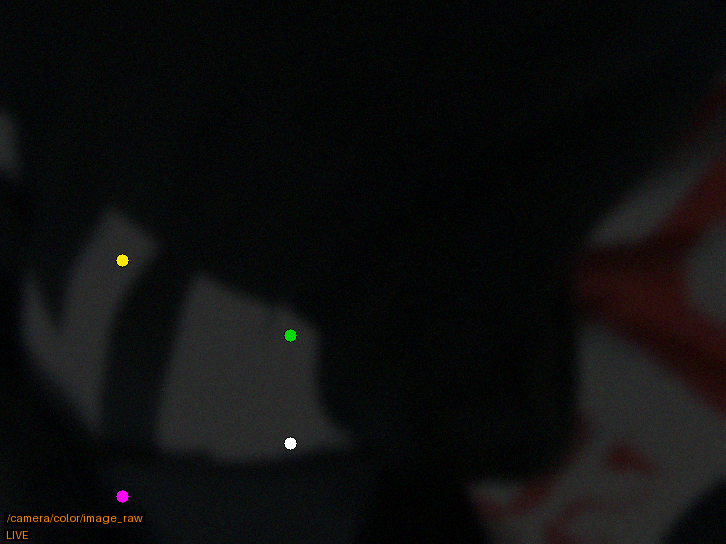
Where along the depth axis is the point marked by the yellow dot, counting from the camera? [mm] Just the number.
132
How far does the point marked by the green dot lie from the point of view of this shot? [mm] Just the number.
117
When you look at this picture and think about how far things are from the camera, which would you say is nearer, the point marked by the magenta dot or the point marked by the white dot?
point marked by the white dot
